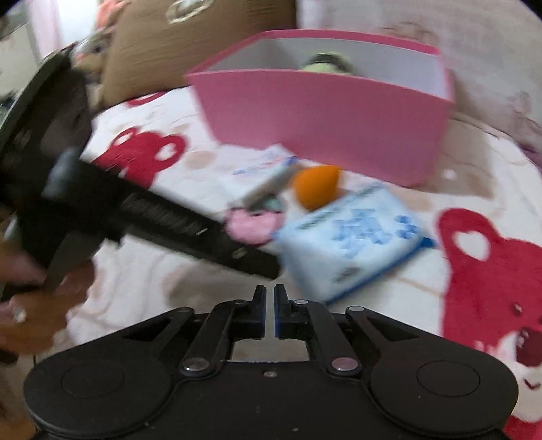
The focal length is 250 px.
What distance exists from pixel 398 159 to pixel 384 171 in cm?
2.4

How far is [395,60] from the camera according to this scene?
27.4cm

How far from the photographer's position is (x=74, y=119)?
0.104 meters

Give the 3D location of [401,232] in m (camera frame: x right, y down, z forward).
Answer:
(0.109, 0.000, 0.188)

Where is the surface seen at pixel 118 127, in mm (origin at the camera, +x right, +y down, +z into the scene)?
(-359, -251, 478)

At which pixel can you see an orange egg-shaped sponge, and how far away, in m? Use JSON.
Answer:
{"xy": [314, 188], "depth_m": 0.214}

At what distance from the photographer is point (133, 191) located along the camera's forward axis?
83 mm

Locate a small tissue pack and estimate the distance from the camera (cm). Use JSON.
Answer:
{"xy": [261, 169], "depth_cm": 26.2}

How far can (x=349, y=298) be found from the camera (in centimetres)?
18.0

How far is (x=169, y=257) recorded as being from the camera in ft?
0.774

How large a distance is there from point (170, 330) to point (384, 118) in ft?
0.715

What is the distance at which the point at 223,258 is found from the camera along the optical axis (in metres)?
0.112

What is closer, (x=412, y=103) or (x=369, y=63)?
(x=412, y=103)

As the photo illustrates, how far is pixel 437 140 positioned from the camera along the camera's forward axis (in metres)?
0.171

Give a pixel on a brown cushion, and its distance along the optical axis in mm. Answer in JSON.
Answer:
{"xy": [190, 44], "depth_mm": 402}

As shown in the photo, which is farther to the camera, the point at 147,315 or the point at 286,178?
the point at 286,178

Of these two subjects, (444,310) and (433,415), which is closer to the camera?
(433,415)

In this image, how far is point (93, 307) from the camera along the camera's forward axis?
21.5cm

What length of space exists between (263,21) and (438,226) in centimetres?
43.0

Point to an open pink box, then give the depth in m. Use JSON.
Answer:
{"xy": [322, 114], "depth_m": 0.218}

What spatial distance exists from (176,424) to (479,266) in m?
0.242
